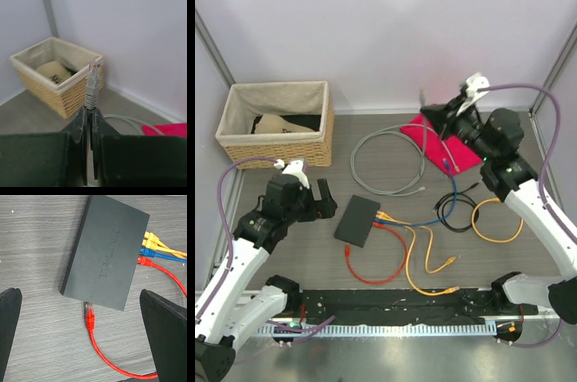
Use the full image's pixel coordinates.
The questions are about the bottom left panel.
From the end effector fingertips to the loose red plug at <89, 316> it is 6.9 in.
